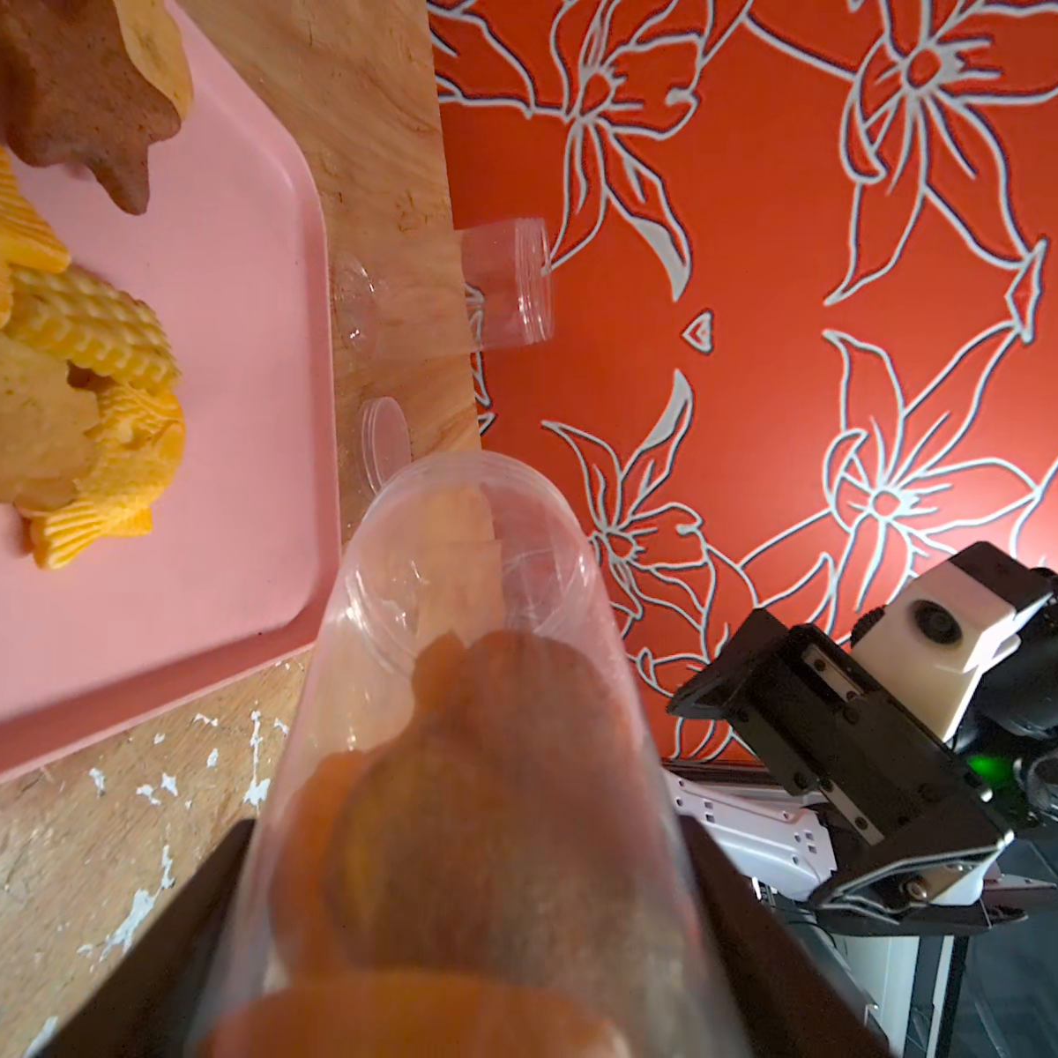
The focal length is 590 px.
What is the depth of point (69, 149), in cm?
15.5
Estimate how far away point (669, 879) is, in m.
0.106
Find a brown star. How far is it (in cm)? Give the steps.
Pixel: (90, 115)
Opposite edges: (10, 107), (176, 107)
Size in pixels = 176 - 10 = 166 px
Physical size ≈ 4.5 cm
Depth = focal length · physical size / size in pixels = 590 · 4.5 / 166 = 16.0 cm
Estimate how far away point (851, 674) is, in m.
0.310
